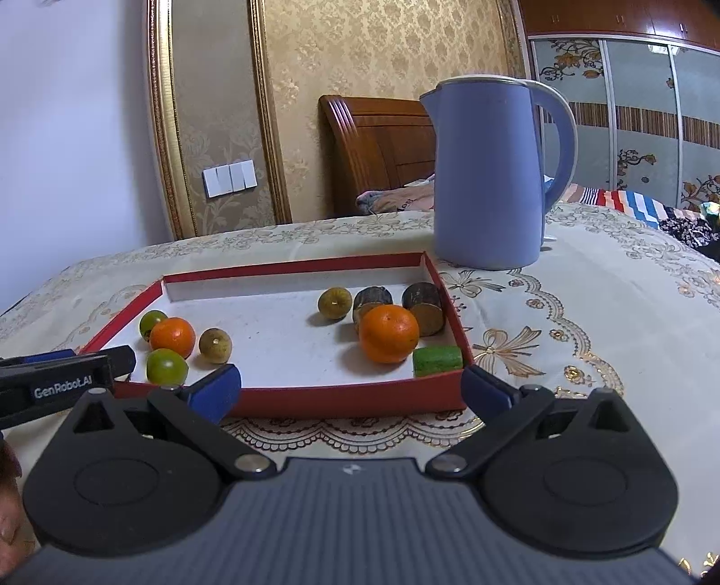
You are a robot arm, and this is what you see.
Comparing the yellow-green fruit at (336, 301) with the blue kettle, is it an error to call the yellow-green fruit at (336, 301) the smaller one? no
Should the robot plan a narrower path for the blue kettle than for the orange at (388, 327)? no
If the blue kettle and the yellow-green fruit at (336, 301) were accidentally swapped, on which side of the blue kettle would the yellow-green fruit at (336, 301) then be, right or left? right
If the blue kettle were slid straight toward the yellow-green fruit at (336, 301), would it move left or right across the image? left
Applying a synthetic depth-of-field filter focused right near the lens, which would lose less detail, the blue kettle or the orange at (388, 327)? the orange
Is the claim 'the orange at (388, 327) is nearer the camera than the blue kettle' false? no
